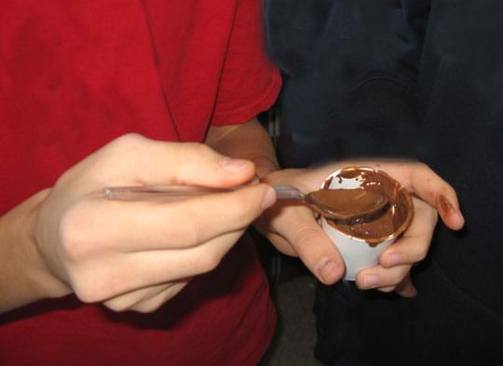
From the lens, the paper cup at pixel <371, 231> is about 35 centimetres away.
From the viewpoint of this photo, the small white cup at pixel <358, 245> is 33 centimetres away.
From the viewpoint of this photo, the spot at <431, 54> is 39 centimetres away.
The distance from the small white cup at pixel <358, 245> to the paper cup at pixel <371, 231> is 2 centimetres.
Looking at the spot at <91, 82> and the spot at <456, 75>, the one further back is the spot at <456, 75>.
The real-world distance between the spot at <456, 75> and the spot at <91, 82> is approximately 22 centimetres.
From the lens, the spot at <405, 47> is about 42 centimetres away.
